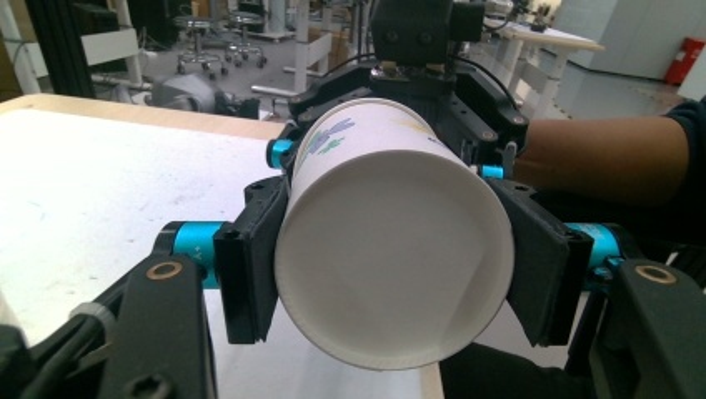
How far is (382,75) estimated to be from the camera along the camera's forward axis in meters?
0.206

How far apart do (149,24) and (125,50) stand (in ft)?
4.554

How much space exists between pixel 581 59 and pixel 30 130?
586.8 centimetres

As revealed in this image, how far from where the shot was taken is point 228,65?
10.577 ft

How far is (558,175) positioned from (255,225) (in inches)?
12.26

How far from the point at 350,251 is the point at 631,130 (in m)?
0.338

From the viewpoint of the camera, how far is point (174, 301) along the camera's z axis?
61 millimetres

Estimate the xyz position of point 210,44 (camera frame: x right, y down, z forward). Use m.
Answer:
(-1.425, -1.553, 3.593)

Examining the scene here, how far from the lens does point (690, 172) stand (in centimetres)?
30.2

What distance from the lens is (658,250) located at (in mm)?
345

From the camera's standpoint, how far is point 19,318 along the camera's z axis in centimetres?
21.6

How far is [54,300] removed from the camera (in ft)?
0.753

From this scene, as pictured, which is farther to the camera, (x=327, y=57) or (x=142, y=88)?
(x=327, y=57)

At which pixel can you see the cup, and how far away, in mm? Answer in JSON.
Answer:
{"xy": [392, 250], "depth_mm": 82}

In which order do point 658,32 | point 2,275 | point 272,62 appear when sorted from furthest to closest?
point 658,32 → point 272,62 → point 2,275

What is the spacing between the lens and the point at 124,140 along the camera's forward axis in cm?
42.8

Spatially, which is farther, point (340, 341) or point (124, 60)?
point (124, 60)

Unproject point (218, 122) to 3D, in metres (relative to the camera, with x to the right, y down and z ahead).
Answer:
(-0.204, -0.117, 0.547)
